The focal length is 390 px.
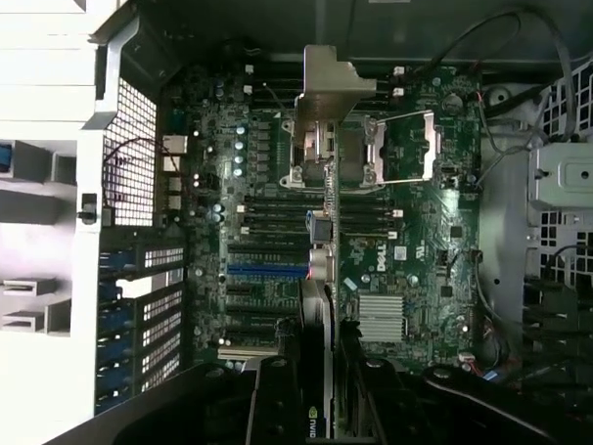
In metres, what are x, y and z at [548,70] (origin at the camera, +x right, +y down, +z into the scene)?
(0.248, -0.149, 0.374)

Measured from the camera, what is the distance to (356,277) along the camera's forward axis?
1.230 feet

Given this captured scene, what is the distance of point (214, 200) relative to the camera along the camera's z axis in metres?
0.38

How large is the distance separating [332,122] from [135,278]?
0.658ft

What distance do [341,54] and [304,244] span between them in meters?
0.19

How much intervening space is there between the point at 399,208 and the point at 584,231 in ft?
0.50

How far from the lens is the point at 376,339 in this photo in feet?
1.21

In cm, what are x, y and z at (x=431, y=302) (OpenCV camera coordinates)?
(13.0, 7.7, 37.0)

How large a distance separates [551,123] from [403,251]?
0.19 metres

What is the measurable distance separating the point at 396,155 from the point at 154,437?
339 millimetres

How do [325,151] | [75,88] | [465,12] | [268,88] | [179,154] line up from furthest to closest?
1. [75,88]
2. [268,88]
3. [179,154]
4. [465,12]
5. [325,151]

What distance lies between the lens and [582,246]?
312 millimetres

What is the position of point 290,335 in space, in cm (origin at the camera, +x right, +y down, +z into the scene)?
(-0.2, 4.1, 13.8)

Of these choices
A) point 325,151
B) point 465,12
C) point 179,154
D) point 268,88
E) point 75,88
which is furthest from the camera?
point 75,88

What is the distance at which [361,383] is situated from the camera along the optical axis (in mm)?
99

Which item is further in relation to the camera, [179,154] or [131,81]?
[179,154]

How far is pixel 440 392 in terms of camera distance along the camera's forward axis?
0.10m

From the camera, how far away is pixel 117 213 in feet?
0.93

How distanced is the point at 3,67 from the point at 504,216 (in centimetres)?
56.1

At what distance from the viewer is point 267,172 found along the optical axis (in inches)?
15.00

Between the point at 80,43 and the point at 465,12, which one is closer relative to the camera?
the point at 465,12

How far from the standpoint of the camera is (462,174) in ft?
1.21

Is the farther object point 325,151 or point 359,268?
point 359,268
